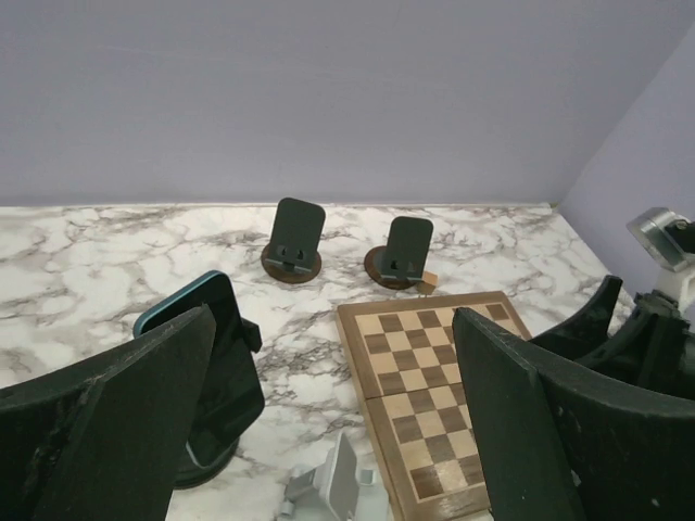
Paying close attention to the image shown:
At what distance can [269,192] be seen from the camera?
2.438ft

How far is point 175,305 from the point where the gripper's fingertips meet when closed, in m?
0.148

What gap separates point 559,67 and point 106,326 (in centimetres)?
79.6

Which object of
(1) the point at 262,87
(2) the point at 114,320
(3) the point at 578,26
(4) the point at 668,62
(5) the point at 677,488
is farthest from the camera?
(4) the point at 668,62

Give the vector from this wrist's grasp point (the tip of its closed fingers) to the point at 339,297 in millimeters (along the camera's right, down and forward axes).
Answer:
(-10, 30, 490)

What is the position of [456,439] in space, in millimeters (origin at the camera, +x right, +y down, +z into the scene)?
(126, 205, 501)

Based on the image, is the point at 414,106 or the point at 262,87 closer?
the point at 262,87

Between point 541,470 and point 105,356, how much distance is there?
98mm

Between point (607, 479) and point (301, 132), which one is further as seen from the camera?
point (301, 132)

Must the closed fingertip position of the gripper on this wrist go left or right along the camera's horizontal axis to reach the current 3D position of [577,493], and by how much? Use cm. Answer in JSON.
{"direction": "right", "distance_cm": 4.5}

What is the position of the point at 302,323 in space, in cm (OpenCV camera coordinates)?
(-6.7, 8.1, 59.1)

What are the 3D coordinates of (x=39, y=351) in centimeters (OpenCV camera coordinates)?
(-35.6, 9.8, 48.1)

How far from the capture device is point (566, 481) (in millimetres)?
74

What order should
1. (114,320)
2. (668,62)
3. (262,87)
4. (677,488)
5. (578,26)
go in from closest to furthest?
(677,488) < (114,320) < (262,87) < (578,26) < (668,62)

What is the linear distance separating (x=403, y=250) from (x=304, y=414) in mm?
278

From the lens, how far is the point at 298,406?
509 millimetres

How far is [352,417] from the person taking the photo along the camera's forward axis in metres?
0.515

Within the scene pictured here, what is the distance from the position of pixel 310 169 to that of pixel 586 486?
2.298ft

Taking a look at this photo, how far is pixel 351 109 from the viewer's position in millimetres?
665

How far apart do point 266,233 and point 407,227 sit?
232mm

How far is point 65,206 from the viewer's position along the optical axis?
25.09 inches

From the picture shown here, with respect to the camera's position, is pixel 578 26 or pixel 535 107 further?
pixel 535 107

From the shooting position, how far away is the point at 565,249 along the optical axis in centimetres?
86.8

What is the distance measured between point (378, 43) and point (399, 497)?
0.579m

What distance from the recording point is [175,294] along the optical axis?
0.261m

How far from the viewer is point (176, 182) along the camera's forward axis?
677 mm

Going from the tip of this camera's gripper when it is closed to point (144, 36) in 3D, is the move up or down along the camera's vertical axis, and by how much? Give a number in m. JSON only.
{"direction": "up", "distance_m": 0.298}
